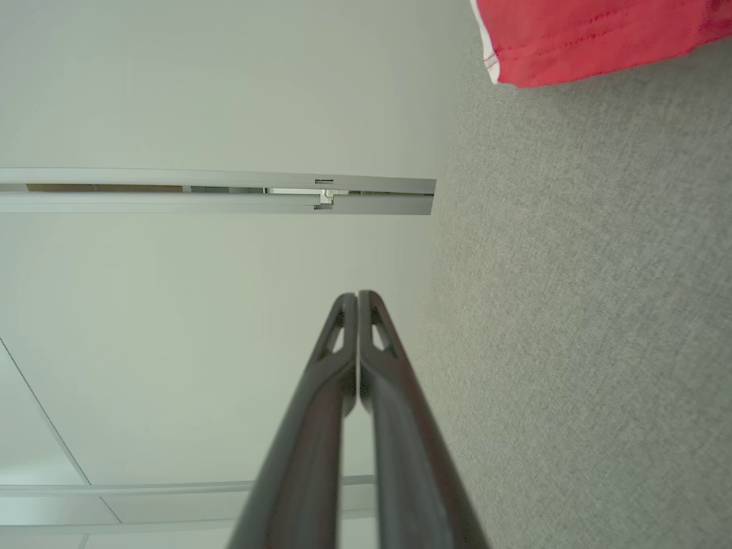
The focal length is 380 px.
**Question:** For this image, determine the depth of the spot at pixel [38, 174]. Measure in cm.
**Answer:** 64.2

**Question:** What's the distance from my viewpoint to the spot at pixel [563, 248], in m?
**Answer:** 0.198

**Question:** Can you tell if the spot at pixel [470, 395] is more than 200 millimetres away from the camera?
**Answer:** yes

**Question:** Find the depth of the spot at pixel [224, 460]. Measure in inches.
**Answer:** 44.9

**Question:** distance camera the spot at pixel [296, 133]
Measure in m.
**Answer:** 0.668

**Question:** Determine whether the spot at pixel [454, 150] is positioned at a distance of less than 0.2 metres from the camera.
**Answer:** no

